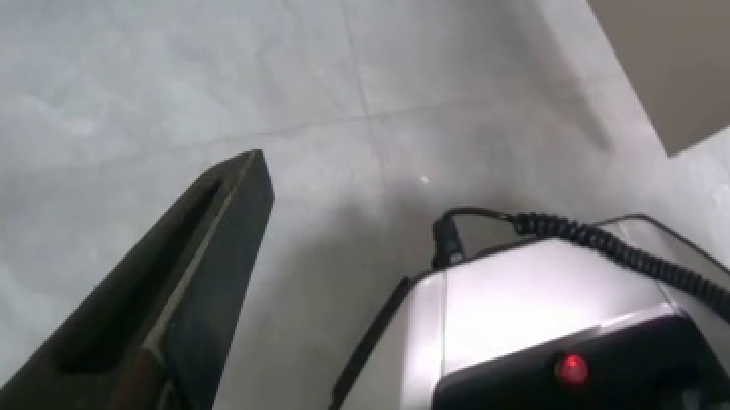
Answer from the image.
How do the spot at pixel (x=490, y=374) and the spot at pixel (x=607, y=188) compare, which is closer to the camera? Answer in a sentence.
That's the spot at pixel (x=490, y=374).
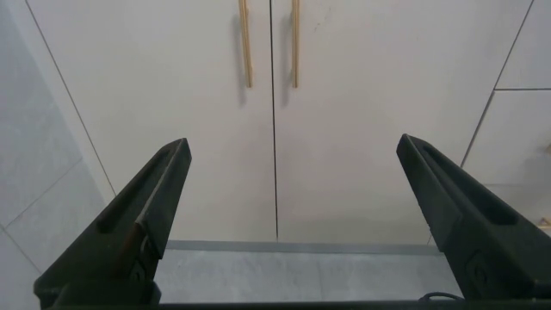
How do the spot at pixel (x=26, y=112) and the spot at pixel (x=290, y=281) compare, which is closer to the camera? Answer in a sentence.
That's the spot at pixel (x=26, y=112).
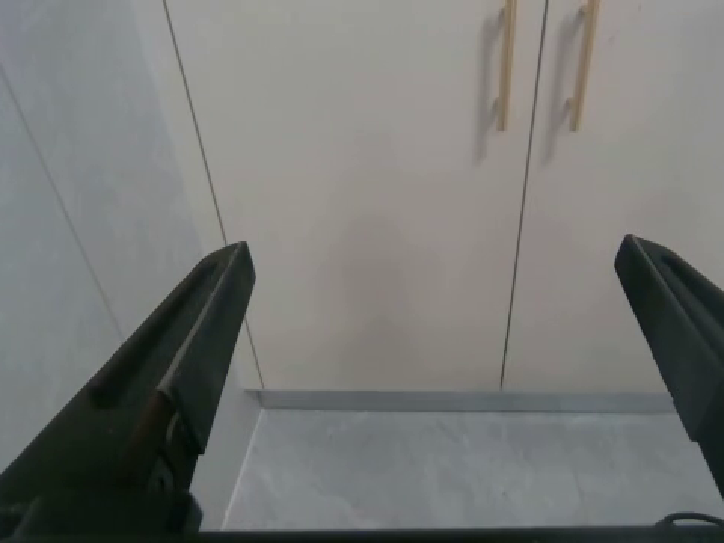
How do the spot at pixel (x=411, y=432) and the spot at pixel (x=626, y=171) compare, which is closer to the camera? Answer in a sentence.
That's the spot at pixel (x=626, y=171).
